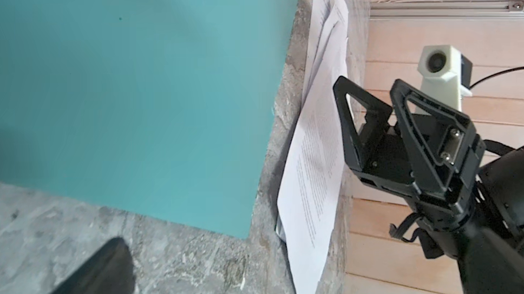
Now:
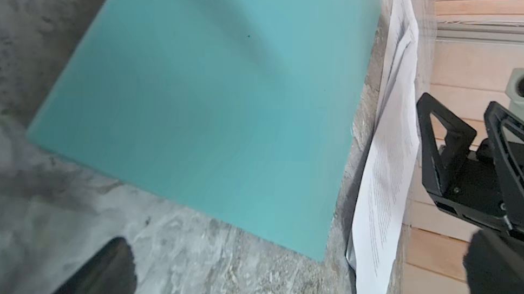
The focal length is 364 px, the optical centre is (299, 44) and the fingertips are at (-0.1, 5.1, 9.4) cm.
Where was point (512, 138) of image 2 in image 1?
[418, 111]
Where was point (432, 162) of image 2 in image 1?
[351, 141]
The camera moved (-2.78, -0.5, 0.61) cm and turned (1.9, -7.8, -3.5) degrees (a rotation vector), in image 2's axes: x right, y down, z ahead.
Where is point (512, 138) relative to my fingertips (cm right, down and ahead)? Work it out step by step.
Match in image 1: (418, 111)
Lens distortion: small
Without the rotation = (418, 111) rotated by (-1.9, 7.8, 3.5) degrees = (472, 137)
Parallax in x = 472 - 512 = -40 px
Pixels from centre = 472 - 299 = 173 px
Depth = (focal length * move right - pixels from centre * move ahead) / parallax = (364 * (-2.78) - 173 * 0.61) / (-40) = (-1011.92 - 105.53) / (-40) = -1117.45 / (-40) = 27.9 cm
Right of the camera ≈ 16.4 cm
Down from the camera ≈ 6.8 cm
From the fingertips = (right, down, depth) - fingertips = (16.4, 6.8, 27.9) - (-0.1, 5.1, 9.4) = (16.5, 1.7, 18.5) cm
Between the fingers? no
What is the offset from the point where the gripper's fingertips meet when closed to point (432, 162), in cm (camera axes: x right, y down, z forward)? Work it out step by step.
Match in image 1: (351, 141)
Lens distortion: small
Without the rotation = (351, 141) rotated by (-1.9, 7.8, 3.5) degrees = (397, 162)
Parallax in x = 397 - 432 = -35 px
Pixels from centre = 397 - 299 = 98 px
Depth = (focal length * move right - pixels from centre * move ahead) / parallax = (364 * (-2.78) - 98 * 0.61) / (-35) = (-1011.92 - 59.78) / (-35) = -1071.7 / (-35) = 30.6 cm
Right of the camera ≈ 11.3 cm
Down from the camera ≈ 9.3 cm
From the fingertips = (right, down, depth) - fingertips = (11.3, 9.3, 30.6) - (-0.1, 5.1, 9.4) = (11.4, 4.2, 21.2) cm
Between the fingers? no
